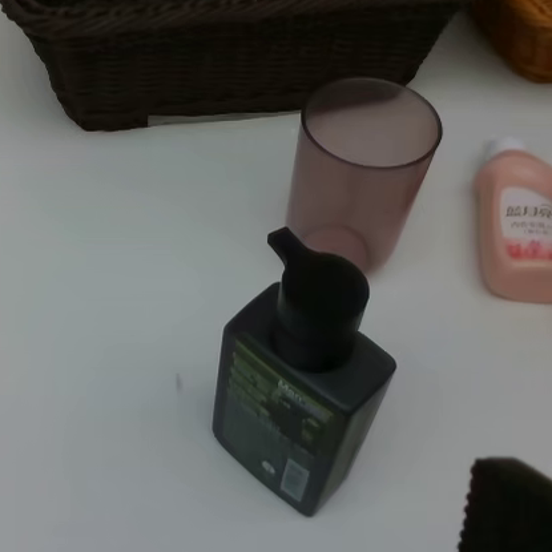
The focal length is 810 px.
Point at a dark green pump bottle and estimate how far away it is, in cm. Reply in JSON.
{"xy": [302, 378], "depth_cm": 31.6}
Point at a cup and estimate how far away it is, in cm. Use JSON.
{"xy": [371, 135], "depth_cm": 43.7}
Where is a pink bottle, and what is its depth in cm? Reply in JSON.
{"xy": [531, 242], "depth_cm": 46.3}
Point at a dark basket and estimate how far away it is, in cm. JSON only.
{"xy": [135, 45], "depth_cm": 49.6}
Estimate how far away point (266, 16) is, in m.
0.483
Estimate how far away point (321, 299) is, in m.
0.297
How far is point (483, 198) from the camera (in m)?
0.509
